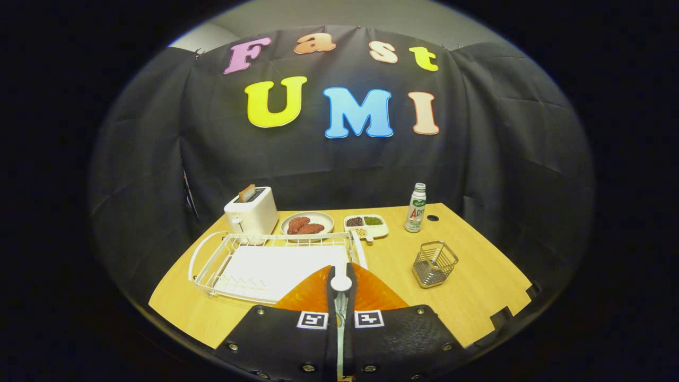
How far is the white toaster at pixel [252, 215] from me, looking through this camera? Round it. Estimated at 47 cm.
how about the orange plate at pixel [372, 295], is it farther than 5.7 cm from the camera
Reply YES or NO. YES
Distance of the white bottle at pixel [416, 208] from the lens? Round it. The depth is 54 cm.
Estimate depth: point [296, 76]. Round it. I'd say 64 cm.
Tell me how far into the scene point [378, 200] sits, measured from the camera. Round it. About 93 cm from the camera.
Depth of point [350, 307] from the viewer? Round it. 8 cm or so.
